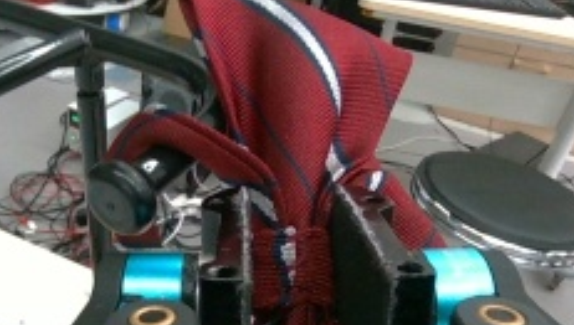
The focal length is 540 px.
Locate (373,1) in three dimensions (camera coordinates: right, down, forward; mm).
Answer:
(172, -324, 1147)

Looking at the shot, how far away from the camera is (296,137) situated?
0.111 metres

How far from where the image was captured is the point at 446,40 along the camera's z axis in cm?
216.5

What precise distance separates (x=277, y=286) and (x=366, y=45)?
61mm

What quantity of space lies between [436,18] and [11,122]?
1.409 metres

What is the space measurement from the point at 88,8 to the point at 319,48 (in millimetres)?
2673

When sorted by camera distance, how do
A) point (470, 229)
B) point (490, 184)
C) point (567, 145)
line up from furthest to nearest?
point (567, 145), point (490, 184), point (470, 229)

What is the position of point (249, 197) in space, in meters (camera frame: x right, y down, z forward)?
(-0.008, 0.007, 0.107)

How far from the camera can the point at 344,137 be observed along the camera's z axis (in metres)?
0.124

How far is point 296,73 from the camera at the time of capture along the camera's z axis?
115 mm

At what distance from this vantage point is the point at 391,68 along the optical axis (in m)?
0.135

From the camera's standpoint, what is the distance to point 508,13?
1.244 metres

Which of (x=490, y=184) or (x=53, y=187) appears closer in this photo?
(x=490, y=184)

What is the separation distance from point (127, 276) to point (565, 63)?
222.0 centimetres

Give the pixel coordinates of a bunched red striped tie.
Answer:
(294,112)

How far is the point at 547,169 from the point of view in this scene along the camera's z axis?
1.704 meters

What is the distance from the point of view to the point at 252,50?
0.388 feet

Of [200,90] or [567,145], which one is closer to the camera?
[200,90]
